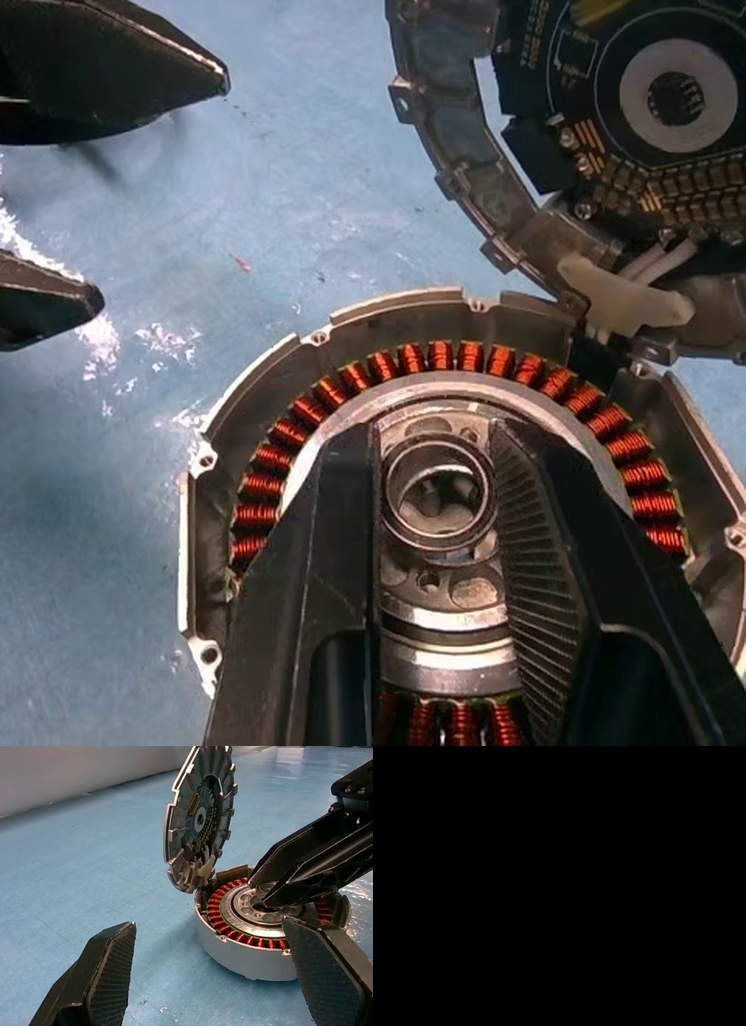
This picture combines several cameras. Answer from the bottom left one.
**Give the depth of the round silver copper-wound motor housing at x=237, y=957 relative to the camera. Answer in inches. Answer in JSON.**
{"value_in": 5.7}

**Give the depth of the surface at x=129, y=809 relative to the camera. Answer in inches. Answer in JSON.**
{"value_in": 18.3}

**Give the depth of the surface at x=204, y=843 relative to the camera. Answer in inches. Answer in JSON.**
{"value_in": 7.0}

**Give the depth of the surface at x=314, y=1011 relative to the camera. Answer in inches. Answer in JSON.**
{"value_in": 3.2}

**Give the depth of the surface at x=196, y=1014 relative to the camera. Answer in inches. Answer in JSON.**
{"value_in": 5.7}

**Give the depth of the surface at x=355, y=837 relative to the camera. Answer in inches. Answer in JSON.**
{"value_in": 5.3}

